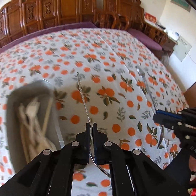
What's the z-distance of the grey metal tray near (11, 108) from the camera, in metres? 0.148 m.
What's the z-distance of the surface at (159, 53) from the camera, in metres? 0.930 m.
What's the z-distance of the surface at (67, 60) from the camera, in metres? 0.293 m.
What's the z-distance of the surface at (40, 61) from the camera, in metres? 0.282 m.
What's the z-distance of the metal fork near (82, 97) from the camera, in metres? 0.226 m.
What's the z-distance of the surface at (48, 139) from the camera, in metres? 0.165 m.
